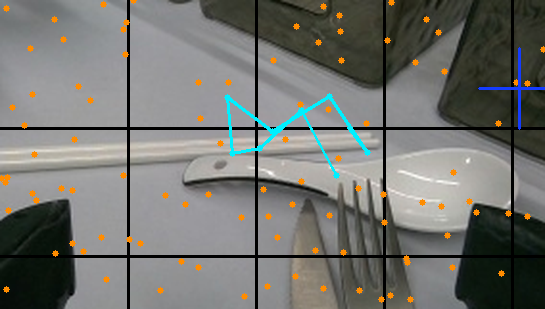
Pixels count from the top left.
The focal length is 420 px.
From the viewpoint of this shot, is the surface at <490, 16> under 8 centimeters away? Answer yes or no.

No

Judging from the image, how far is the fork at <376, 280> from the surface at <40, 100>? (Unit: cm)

About 21.8 centimeters

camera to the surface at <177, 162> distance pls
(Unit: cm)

About 20.5 centimeters

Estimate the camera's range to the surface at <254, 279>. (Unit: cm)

About 15.9 centimeters

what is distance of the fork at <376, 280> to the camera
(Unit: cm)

About 15.7 centimeters

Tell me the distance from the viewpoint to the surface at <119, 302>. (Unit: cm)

About 15.3 centimeters

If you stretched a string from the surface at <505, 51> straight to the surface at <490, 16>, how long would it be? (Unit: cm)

About 1.5 centimeters

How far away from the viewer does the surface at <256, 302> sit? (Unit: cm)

About 15.3 centimeters

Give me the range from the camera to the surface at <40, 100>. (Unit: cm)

About 24.6 centimeters

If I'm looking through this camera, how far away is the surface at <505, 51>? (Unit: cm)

About 18.3 centimeters

